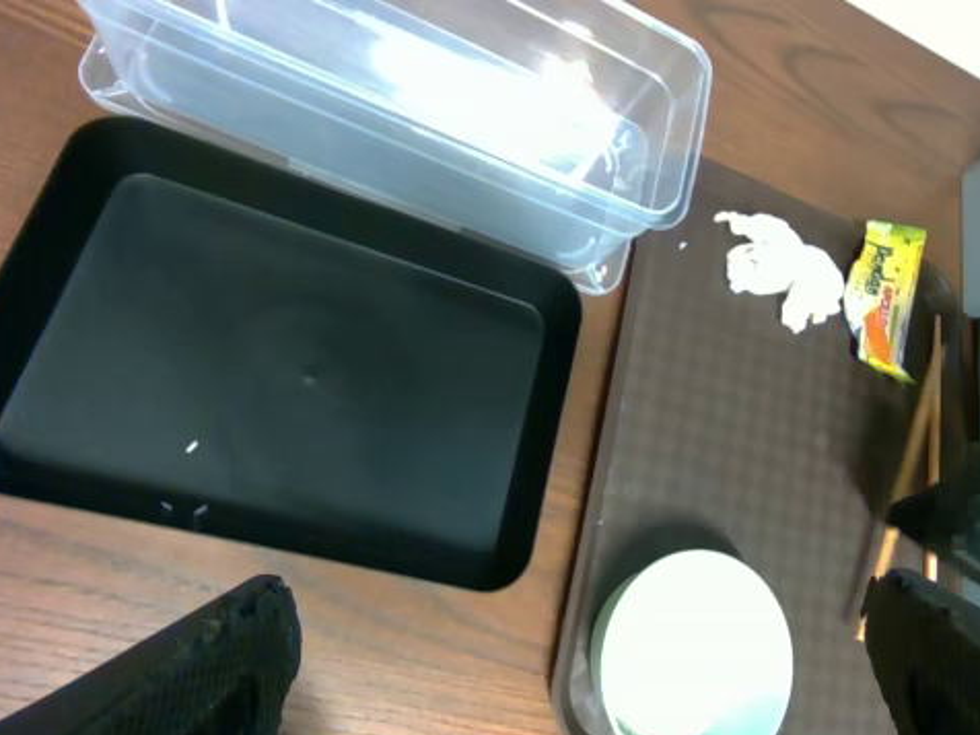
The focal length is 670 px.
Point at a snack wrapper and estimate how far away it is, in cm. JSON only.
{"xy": [886, 270], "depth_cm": 52.0}
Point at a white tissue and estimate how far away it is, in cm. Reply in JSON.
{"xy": [775, 264], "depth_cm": 49.5}
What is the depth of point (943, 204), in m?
0.603
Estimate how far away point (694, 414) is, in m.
0.449
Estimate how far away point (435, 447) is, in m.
0.381
